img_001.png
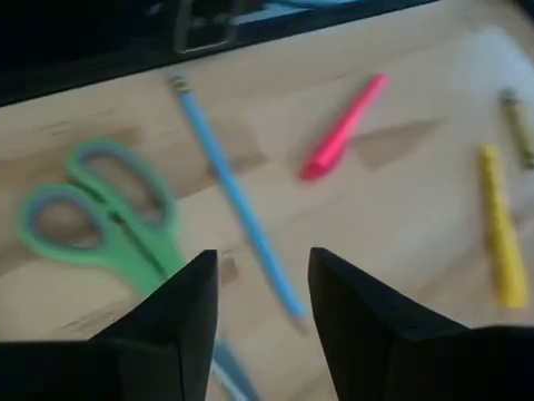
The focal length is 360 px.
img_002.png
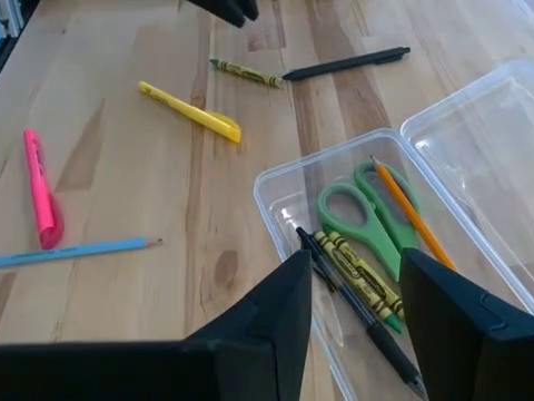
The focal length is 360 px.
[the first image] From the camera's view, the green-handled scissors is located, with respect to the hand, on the left.
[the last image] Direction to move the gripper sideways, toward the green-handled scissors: right.
